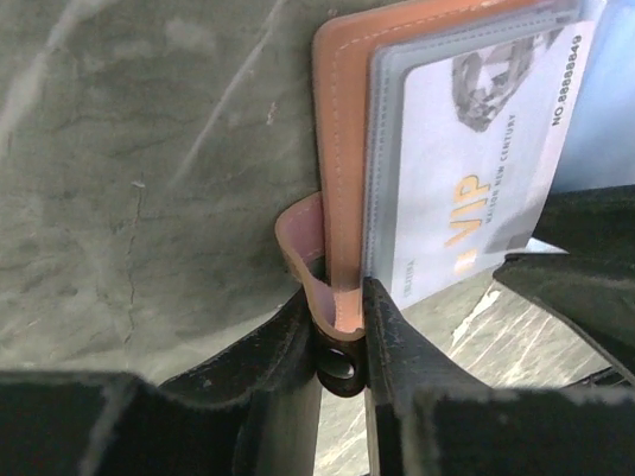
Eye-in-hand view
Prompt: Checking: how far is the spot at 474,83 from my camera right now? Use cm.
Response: Approx. 11.5 cm.

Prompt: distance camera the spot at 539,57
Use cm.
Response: Approx. 11.9 cm.

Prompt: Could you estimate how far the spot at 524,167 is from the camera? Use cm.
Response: Approx. 14.2 cm.

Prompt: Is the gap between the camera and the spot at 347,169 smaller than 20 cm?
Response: Yes.

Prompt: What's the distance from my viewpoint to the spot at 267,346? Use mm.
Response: Approx. 94 mm.

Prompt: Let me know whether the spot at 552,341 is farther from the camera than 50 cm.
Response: No.

